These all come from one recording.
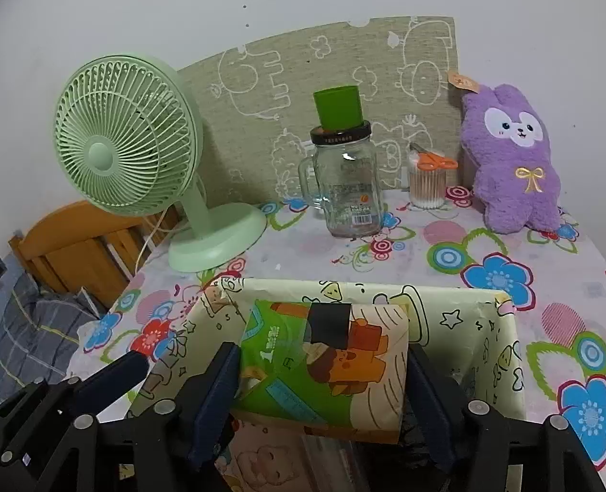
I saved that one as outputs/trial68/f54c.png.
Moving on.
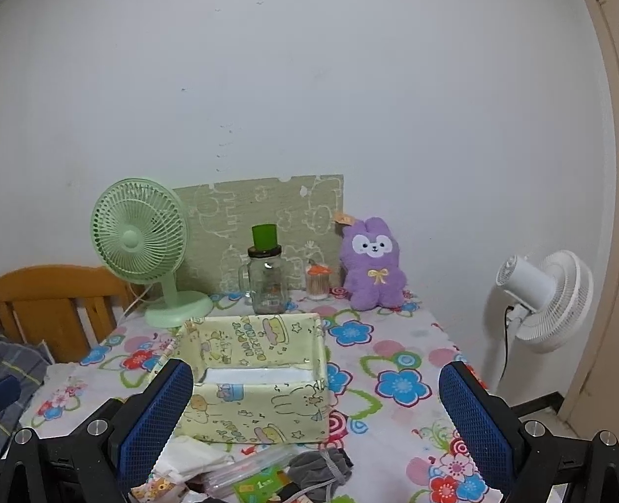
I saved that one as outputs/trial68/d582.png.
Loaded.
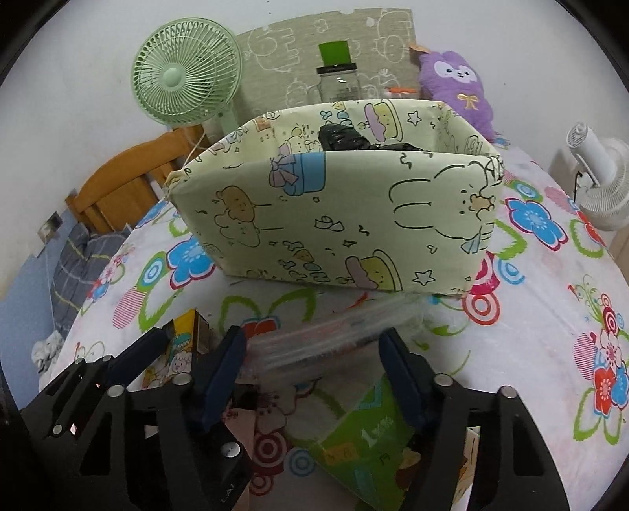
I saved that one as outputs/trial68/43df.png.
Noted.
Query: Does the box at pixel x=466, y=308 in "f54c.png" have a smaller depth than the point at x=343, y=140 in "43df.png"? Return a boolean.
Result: true
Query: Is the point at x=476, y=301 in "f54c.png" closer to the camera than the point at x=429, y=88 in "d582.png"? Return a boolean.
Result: true
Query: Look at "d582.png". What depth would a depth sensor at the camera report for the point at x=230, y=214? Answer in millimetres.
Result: 734
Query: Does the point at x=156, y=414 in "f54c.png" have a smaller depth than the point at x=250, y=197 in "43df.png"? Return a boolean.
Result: true
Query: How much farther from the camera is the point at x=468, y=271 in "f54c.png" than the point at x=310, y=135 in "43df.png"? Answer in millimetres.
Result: 58
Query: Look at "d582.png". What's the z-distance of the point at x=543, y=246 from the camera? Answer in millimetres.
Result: 771
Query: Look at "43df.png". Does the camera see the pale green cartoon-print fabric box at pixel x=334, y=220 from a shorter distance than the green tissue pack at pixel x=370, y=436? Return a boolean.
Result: false
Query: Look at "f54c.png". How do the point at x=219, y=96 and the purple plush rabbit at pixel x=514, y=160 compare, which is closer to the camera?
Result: purple plush rabbit at pixel x=514, y=160
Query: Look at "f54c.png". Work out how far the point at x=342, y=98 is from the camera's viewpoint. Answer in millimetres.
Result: 295
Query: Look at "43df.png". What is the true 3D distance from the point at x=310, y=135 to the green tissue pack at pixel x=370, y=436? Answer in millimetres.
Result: 255
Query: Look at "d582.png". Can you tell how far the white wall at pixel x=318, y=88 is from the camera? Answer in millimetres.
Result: 660
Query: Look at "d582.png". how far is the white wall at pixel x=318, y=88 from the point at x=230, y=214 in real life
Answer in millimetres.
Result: 380
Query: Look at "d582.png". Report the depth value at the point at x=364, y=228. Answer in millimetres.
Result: 707
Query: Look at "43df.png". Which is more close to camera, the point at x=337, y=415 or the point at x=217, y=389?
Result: point at x=217, y=389
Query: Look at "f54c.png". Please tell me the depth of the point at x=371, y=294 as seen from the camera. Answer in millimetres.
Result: 164
